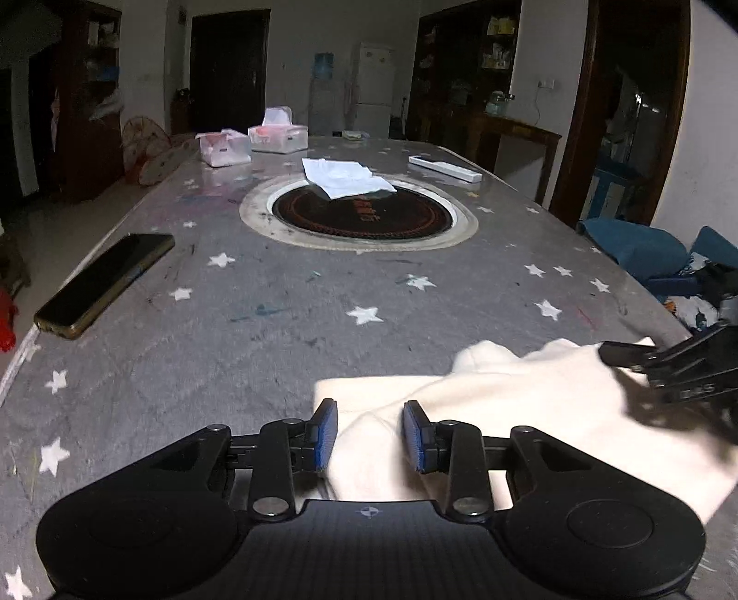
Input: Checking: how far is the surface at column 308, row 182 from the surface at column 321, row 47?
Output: Around 456.9 centimetres
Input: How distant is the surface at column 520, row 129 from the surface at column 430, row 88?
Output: Around 252.2 centimetres
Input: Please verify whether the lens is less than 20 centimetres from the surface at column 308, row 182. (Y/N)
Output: N
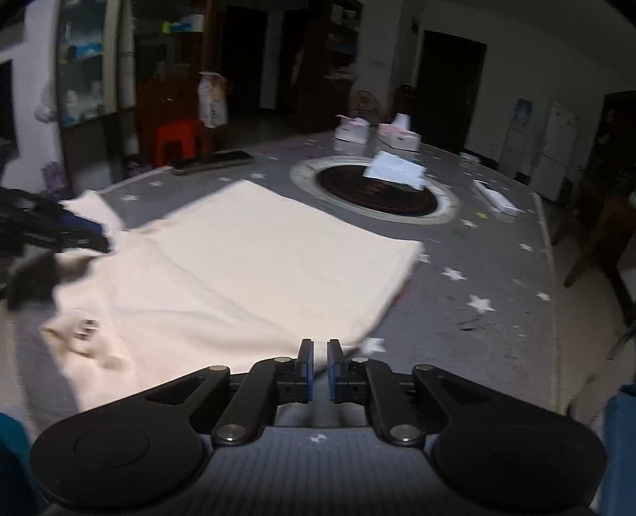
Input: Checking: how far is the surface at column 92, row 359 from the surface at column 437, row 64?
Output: Around 527.5 centimetres
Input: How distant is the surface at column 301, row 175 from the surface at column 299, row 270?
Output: Around 29.6 centimetres
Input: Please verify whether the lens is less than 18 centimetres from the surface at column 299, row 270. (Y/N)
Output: N
